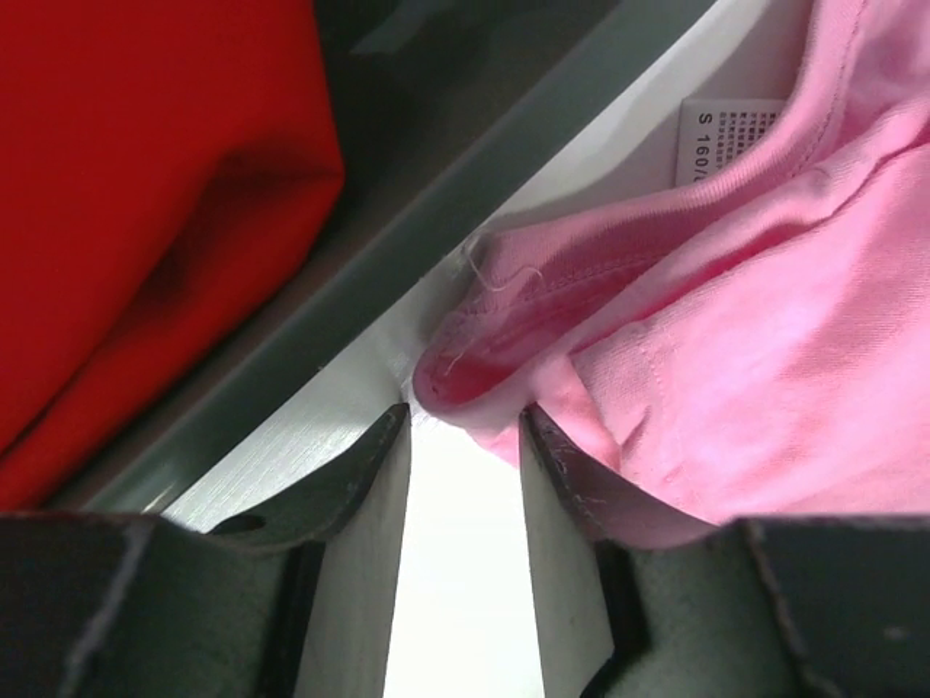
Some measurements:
(1) In a 180-degree rotated copy of this photo, is the gripper to the right of the white size label at (734, 131)?
Solution: yes
(2) If this photo were printed on thin paper and held up to a light, would the white size label at (734, 131) look to the left or right of the pink hem at (496, 371) when seen from the front?
Solution: right
(3) If a scanner read this picture from top to bottom, which of the pink hem at (496, 371) or the white size label at (734, 131) would get scanned last?
Solution: the pink hem
